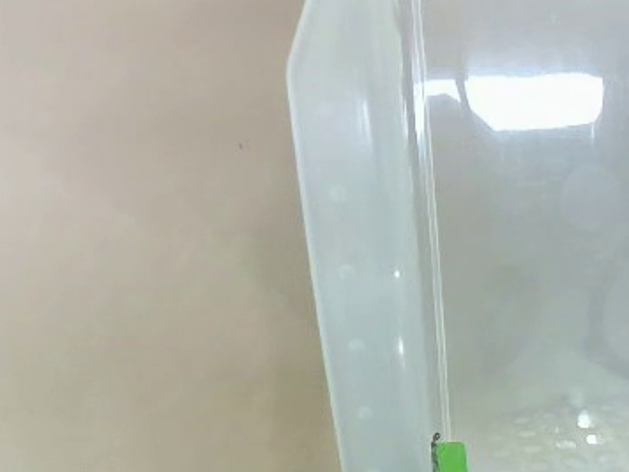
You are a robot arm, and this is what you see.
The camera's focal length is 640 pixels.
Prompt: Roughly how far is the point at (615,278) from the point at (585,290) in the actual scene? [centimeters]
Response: Roughly 1.0 centimeters.

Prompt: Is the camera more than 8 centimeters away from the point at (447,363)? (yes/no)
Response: Yes.

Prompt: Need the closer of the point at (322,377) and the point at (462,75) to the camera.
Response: The point at (462,75).

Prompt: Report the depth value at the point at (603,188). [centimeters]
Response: Roughly 16.5 centimeters.

